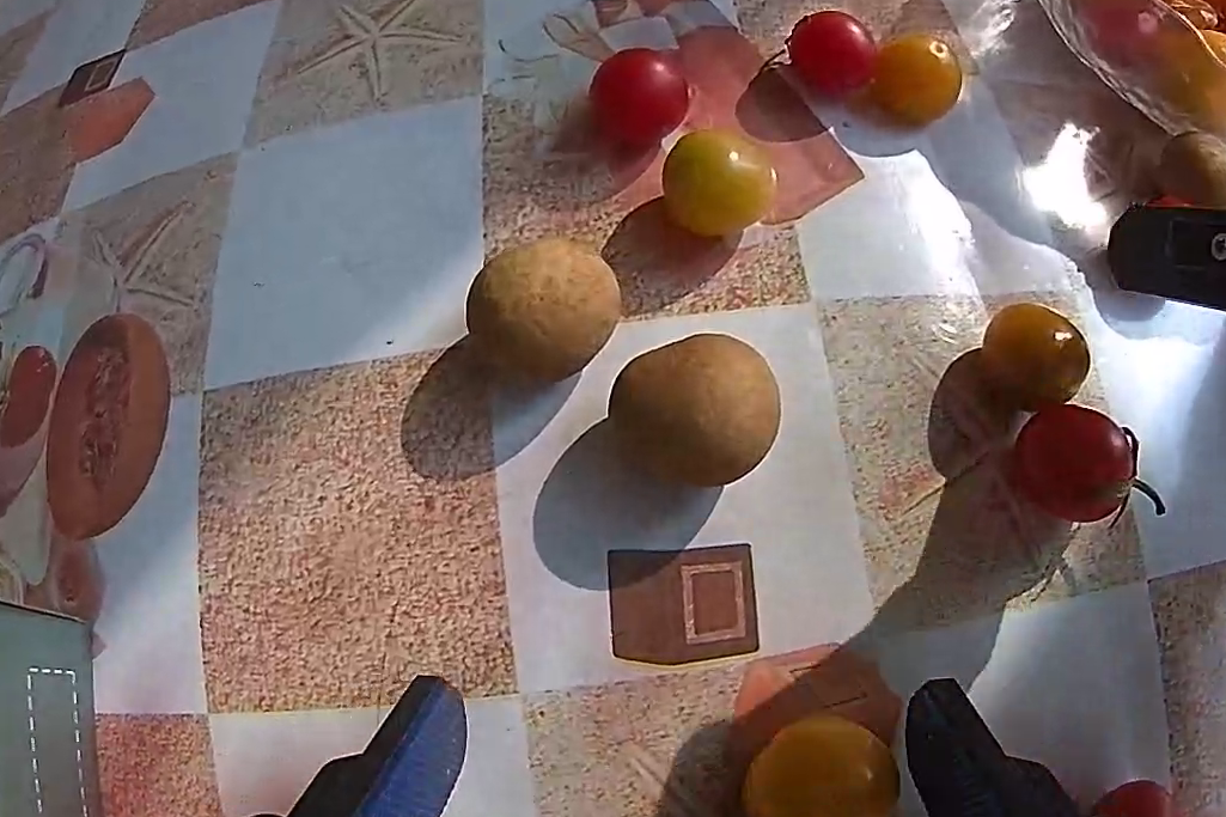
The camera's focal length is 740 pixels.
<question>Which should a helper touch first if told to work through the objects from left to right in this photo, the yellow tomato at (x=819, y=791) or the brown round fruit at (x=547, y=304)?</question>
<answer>the brown round fruit</answer>
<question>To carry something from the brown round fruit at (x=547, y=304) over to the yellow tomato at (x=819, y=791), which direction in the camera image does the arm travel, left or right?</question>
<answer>right</answer>
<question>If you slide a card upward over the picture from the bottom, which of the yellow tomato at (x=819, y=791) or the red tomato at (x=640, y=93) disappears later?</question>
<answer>the red tomato</answer>
